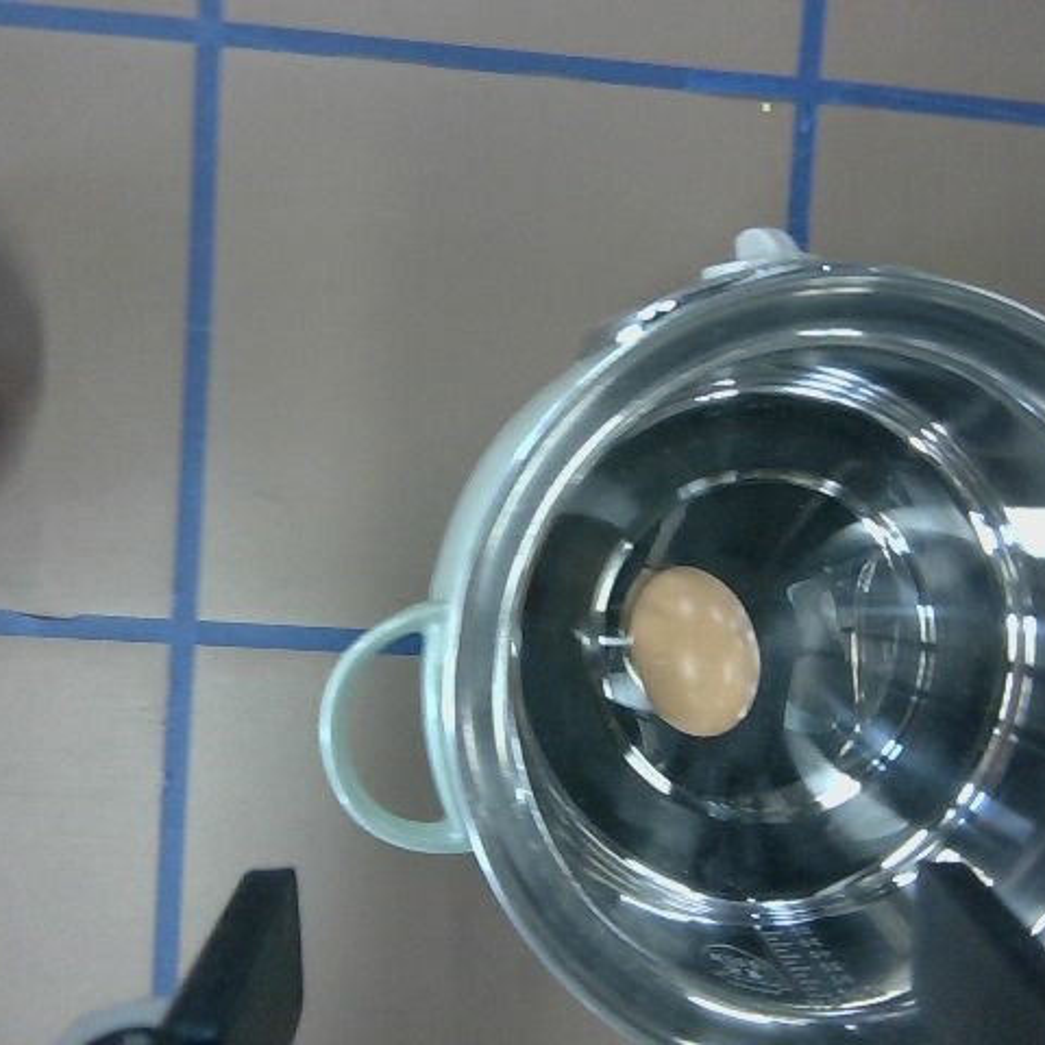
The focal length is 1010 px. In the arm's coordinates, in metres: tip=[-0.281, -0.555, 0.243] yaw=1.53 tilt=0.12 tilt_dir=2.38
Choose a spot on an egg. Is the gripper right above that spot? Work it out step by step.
Egg: pixel (693, 649)
Spot straight below the gripper: (530, 721)
Gap right in the picture ≈ 0.059 m
Gap up in the picture ≈ 0.012 m
Picture right, in the arm's axes = (cos(yaw), sin(yaw)) = (cos(1.53), sin(1.53)) = (0.041, 0.999)
Picture up, in the arm's axes = (-sin(yaw), cos(yaw)) = (-0.999, 0.041)
Move = gap right * picture right + gap up * picture up = 0.059 * (0.041, 0.999) + 0.012 * (-0.999, 0.041) = (-0.010, 0.059) m
Goal = tip + move = (-0.281, -0.555) + (-0.010, 0.059) = (-0.291, -0.496) m
Length of the move = sqrt((-0.010)^2 + 0.059^2) = 0.060 m
Lined up (within 0.02 m)? 0.060 >= 0.02, so no
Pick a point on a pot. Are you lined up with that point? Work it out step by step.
Pot: pixel (499, 752)
Spot straight below the gripper: (530, 721)
Gap right in the picture ≈ -0.009 m
Gap up in the picture ≈ -0.007 m
Picture right, in the arm's axes = (cos(yaw), sin(yaw)) = (cos(1.53), sin(1.53)) = (0.041, 0.999)
Picture up, in the arm's axes = (-sin(yaw), cos(yaw)) = (-0.999, 0.041)
Move = gap right * picture right + gap up * picture up = -0.009 * (0.041, 0.999) + (-0.007) * (-0.999, 0.041) = (0.007, -0.009) m
Goal = tip + move = (-0.281, -0.555) + (0.007, -0.009) = (-0.274, -0.564) m
Length of the move = sqrt(0.007^2 + (-0.009)^2) = 0.011 m
Lined up (within 0.02 m)? 0.011 < 0.02, so yes
